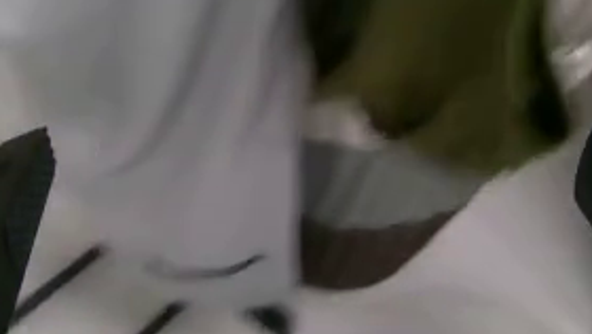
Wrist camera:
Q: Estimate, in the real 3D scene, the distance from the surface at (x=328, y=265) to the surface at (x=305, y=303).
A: 3.1 inches
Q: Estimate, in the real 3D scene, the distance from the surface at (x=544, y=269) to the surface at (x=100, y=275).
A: 26.1 inches
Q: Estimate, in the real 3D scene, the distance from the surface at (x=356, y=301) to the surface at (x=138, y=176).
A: 23.4 inches
